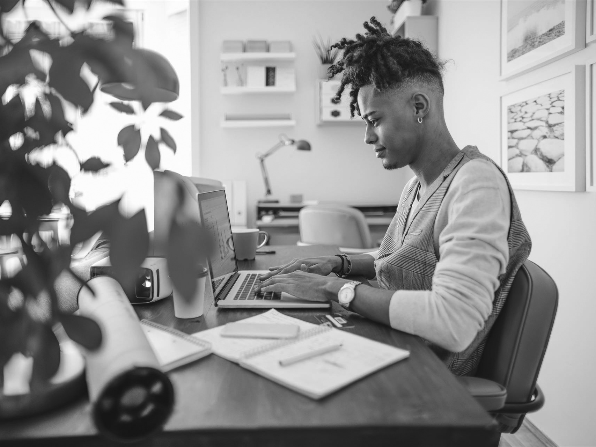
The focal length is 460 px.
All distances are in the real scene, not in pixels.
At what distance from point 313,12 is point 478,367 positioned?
3.73 meters

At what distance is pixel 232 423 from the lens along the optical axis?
1.80 feet

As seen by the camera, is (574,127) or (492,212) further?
(574,127)

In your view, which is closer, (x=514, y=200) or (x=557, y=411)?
(x=514, y=200)

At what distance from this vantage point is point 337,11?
4.08 m

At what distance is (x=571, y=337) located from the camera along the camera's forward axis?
178cm

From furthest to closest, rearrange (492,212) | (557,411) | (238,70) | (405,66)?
(238,70)
(557,411)
(405,66)
(492,212)

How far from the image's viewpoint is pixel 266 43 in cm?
392

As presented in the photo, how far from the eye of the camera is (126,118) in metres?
0.40

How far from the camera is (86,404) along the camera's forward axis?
1.97 ft

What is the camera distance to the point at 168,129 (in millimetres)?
380

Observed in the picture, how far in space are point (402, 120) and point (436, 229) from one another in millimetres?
334

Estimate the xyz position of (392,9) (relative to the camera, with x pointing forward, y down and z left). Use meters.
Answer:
(3.55, -1.64, -0.72)

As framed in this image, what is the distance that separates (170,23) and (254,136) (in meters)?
1.22

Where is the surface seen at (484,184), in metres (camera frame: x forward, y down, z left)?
(0.98, -0.08, -0.40)

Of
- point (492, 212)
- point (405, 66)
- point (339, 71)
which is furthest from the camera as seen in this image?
point (339, 71)

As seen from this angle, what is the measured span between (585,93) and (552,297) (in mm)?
1070

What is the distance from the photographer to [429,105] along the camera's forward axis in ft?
4.04

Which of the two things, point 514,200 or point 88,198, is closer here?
point 88,198

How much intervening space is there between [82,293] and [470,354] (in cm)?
80

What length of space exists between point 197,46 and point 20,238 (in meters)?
4.05

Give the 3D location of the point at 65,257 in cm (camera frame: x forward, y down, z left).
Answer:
(27, 2, 14)

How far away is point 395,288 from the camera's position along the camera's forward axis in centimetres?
121
